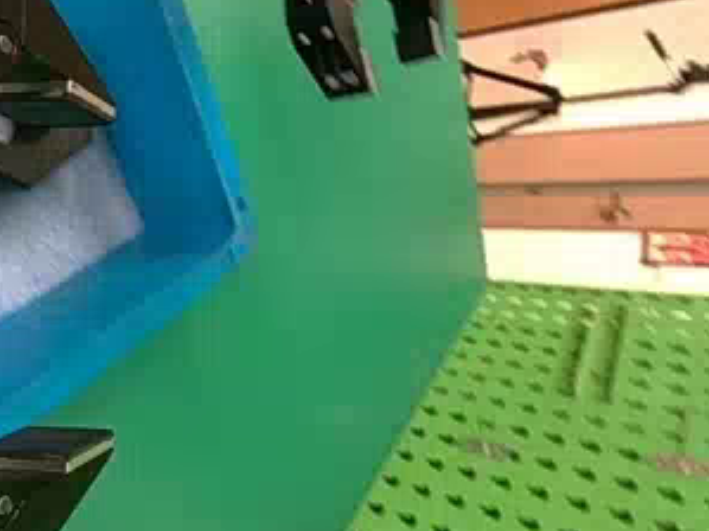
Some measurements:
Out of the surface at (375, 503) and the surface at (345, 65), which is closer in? the surface at (345, 65)
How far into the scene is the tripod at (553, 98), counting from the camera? 1.198 m
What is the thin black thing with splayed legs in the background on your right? A tripod stand
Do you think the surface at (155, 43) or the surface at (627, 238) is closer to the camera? the surface at (155, 43)
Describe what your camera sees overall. A blue plastic bin with a whitish, soft-looking sheet inside sits on a smooth green surface, with black gripper fingers at the left edge and other black parts at the top. A bright green board full of holes is at the lower right. Behind the green surface, a black tripod stand is seen sideways against a pale wall and brownish panels.
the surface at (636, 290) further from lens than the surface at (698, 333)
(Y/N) Y
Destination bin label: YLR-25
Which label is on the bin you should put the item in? The destination bin is labelled YLR-25.
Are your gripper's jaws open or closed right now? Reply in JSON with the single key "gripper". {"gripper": "open"}
